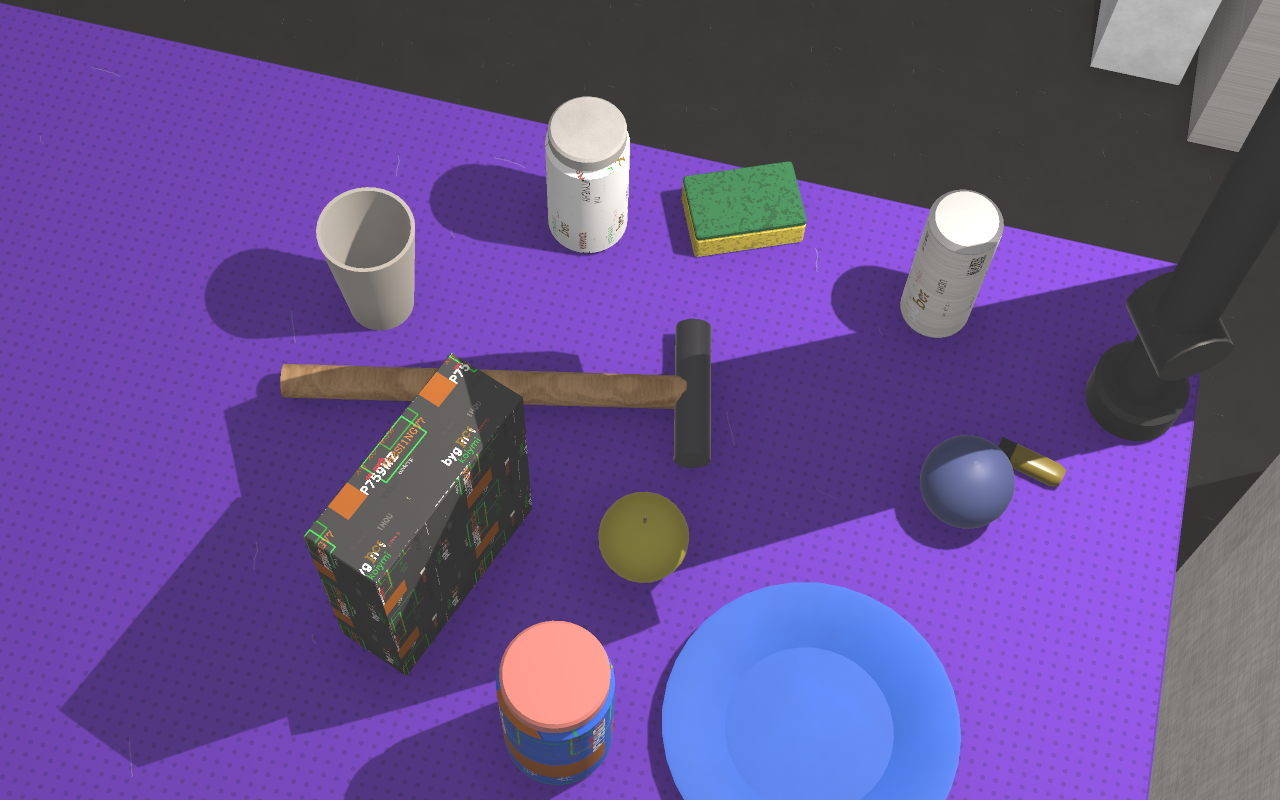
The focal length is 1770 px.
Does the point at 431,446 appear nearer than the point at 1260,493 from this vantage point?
Yes

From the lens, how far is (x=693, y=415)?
1.287m

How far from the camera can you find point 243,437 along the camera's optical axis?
1300 mm

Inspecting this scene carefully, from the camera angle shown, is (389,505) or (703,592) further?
(703,592)

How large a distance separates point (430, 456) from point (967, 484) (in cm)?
38.4

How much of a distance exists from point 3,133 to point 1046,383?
84.1 cm

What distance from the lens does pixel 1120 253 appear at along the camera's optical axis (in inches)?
54.57

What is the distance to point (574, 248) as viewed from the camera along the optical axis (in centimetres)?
136.5

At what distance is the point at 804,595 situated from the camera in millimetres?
1242

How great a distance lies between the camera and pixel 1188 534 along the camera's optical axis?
2.260 m

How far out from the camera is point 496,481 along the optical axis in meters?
1.160

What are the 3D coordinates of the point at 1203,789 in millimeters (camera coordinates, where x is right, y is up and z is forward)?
(518, -358, 1627)

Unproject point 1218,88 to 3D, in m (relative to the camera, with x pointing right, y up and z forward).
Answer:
(0.785, 0.423, 2.399)

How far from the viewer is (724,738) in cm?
120.7

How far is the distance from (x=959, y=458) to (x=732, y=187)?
0.286 meters

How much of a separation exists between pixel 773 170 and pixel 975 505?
1.039ft

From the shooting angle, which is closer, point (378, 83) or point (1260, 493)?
point (1260, 493)
